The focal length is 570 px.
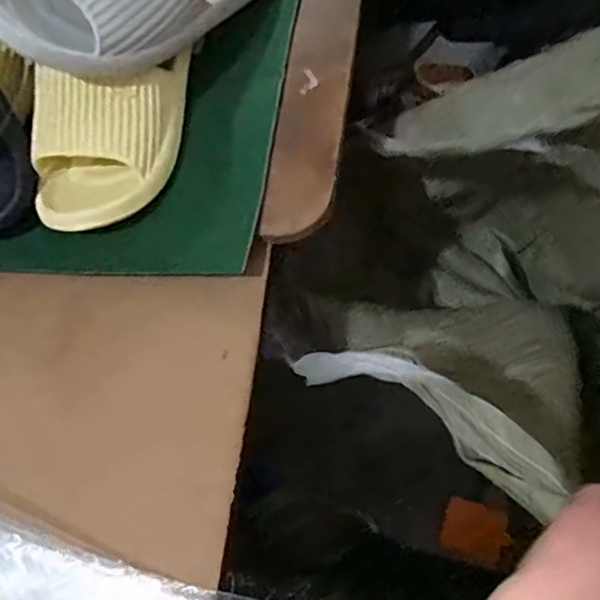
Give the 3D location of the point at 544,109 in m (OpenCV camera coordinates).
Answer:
(0.197, -0.150, 0.456)

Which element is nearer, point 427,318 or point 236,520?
point 236,520

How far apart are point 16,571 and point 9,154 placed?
32.0 cm

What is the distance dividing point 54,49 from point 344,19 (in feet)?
0.877

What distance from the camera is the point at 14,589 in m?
0.380

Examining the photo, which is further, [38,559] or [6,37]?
[6,37]

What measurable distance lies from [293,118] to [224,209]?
100mm

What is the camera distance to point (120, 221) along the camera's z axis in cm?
51.2

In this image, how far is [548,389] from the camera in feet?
1.561

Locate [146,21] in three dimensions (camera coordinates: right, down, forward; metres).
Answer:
(-0.113, -0.209, 0.474)

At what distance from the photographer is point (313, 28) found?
22.47 inches

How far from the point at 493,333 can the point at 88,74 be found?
1.344 feet

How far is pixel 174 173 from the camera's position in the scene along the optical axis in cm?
52.3

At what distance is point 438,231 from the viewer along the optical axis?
82.1cm

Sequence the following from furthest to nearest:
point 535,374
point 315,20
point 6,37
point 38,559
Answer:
point 315,20
point 535,374
point 6,37
point 38,559

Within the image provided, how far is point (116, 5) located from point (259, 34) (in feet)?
0.520

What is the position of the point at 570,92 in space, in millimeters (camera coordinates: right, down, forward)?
(209, -158, 439)

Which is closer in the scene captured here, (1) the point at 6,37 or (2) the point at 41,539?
(2) the point at 41,539

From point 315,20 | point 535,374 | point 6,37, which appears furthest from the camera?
point 315,20

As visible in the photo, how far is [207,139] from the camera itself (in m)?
0.528

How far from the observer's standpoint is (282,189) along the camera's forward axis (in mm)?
488

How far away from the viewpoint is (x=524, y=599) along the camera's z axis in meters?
0.270

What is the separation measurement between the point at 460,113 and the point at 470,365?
0.238 m
